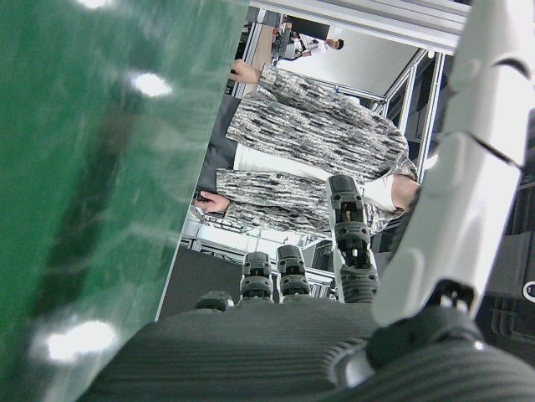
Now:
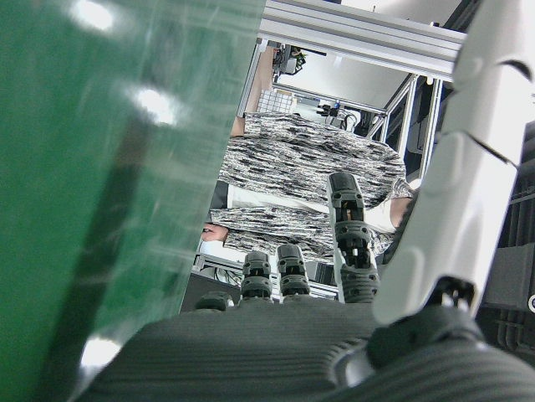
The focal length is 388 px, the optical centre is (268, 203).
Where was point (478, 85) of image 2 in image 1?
moved
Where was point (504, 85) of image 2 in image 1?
moved
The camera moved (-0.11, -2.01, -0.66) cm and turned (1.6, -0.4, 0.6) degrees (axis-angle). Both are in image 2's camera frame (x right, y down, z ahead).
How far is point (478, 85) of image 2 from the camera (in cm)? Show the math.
Same point in image 1: it moved, so can't triangulate
Estimated depth ≈ 8.5 cm
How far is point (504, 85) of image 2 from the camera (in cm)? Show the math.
Same point in image 1: it moved, so can't triangulate
Estimated depth ≈ 8.3 cm
